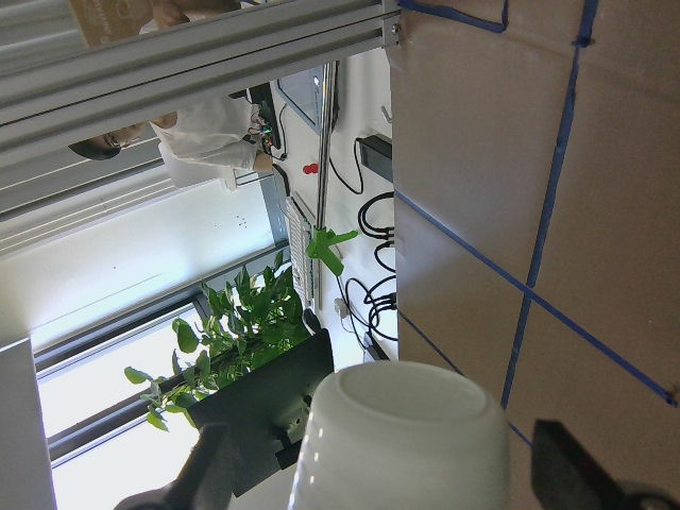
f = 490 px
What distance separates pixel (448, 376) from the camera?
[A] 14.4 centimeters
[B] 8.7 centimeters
[A]
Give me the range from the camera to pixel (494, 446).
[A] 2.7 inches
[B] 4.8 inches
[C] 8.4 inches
[B]
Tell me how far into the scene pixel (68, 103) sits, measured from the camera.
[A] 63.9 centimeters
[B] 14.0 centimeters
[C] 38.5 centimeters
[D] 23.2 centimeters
[C]
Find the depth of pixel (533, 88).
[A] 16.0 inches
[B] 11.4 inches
[A]
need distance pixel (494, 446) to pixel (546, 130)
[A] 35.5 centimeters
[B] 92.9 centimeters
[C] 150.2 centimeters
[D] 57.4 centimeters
[A]
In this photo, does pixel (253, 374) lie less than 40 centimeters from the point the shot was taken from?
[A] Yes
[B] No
[B]
